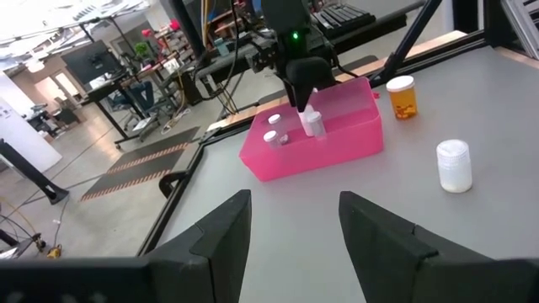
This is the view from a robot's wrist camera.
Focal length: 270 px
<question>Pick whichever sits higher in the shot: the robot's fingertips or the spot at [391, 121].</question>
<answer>the spot at [391, 121]</answer>
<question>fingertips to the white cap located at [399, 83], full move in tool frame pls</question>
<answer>right: 8.2 inches, then up: 0.4 inches, then forward: 15.3 inches</answer>
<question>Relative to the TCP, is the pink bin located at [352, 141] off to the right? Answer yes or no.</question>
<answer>yes</answer>
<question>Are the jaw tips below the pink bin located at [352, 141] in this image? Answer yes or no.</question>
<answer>yes</answer>
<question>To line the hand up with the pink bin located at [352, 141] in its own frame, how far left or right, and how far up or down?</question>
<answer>right: 4.6 inches, then down: 3.0 inches</answer>
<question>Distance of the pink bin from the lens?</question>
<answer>about 17.2 inches</answer>
